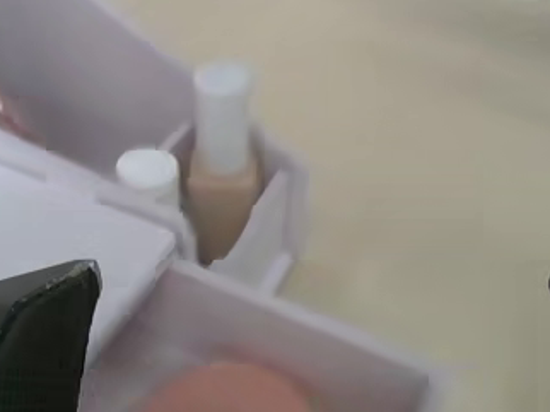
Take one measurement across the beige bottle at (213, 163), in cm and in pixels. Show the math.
True size ≈ 3.2 cm
Edges: (190, 163), (257, 163)
Apparent size = 257 - 190 = 67 px
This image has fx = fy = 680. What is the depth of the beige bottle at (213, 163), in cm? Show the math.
Distance from the camera = focal length × true size / apparent size = 680 × 3.2 / 67 = 32.5 cm
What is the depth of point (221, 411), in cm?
20.0
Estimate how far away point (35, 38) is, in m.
0.34
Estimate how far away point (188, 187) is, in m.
0.30
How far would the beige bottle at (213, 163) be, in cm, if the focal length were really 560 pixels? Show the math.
Distance from the camera = focal length × true size / apparent size = 560 × 3.2 / 67 = 26.7 cm
